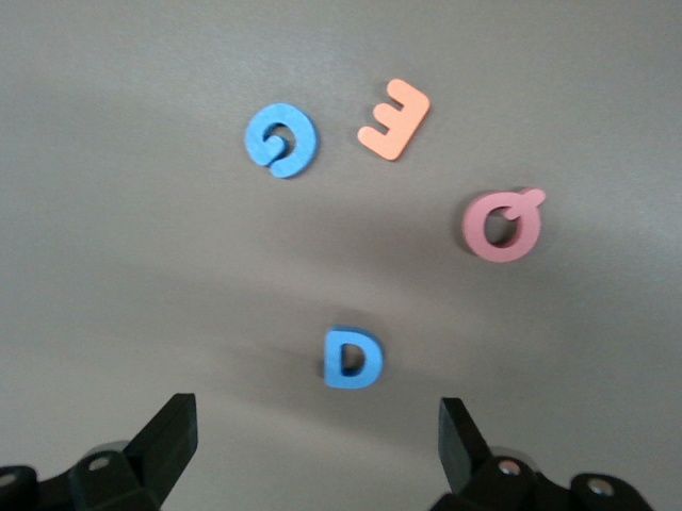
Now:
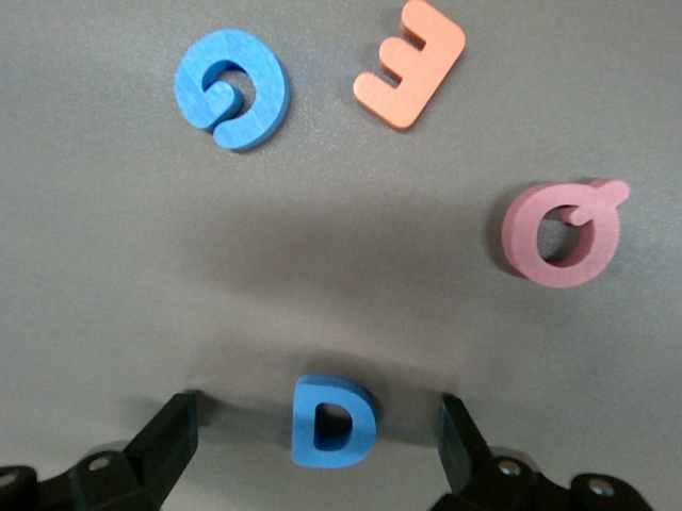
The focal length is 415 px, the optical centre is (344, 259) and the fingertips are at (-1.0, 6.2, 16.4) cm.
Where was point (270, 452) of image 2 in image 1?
[309, 379]
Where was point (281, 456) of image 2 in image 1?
[317, 380]
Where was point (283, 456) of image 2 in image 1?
[318, 380]
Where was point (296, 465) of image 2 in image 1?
[327, 387]
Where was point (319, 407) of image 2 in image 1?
[342, 346]
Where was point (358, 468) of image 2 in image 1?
[371, 389]
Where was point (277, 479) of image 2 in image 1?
[314, 397]
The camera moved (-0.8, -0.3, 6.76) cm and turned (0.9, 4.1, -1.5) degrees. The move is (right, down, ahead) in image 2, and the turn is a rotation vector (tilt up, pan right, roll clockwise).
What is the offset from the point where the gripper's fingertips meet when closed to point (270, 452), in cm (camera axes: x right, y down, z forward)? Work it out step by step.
Match in image 1: (309, 379)
Lens distortion: small
Without the rotation = (309, 379) rotated by (-0.9, -4.1, 1.5) degrees = (275, 386)
Parallax in y = 386 - 452 = -66 px
Pixels from centre = 386 - 259 = 127 px
Depth = (focal length * move down - pixels from centre * move ahead) / parallax = (415 * (-0.3) - 127 * 6.76) / (-66) = (-124.5 - 858.52) / (-66) = -983.02 / (-66) = 14.9 cm
Right of the camera = (x - centre x) * depth / focal length = (270 - 344) * 14.9 / 415 = -2.7 cm
Down from the camera = (y - centre y) * depth / focal length = (452 - 259) * 14.9 / 415 = 6.9 cm
From the fingertips = (right, down, depth) - fingertips = (-2.7, 6.9, 14.9) - (-1.0, 6.2, 16.4) = (-1.7, 0.7, -1.5) cm
Would closing now pinch that exact spot? yes
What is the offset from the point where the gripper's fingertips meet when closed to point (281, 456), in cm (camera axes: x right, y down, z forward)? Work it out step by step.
Match in image 1: (317, 380)
Lens distortion: small
Without the rotation = (317, 380) rotated by (-0.9, -4.1, 1.5) degrees = (283, 387)
Parallax in y = 387 - 456 = -69 px
Pixels from centre = 387 - 259 = 128 px
Depth = (focal length * move down - pixels from centre * move ahead) / parallax = (415 * (-0.3) - 128 * 6.76) / (-69) = (-124.5 - 865.28) / (-69) = -989.78 / (-69) = 14.3 cm
Right of the camera = (x - centre x) * depth / focal length = (281 - 344) * 14.3 / 415 = -2.2 cm
Down from the camera = (y - centre y) * depth / focal length = (456 - 259) * 14.3 / 415 = 6.8 cm
From the fingertips = (right, down, depth) - fingertips = (-2.2, 6.8, 14.3) - (-1.0, 6.2, 16.4) = (-1.2, 0.6, -2.1) cm
Would closing now pinch that exact spot? yes
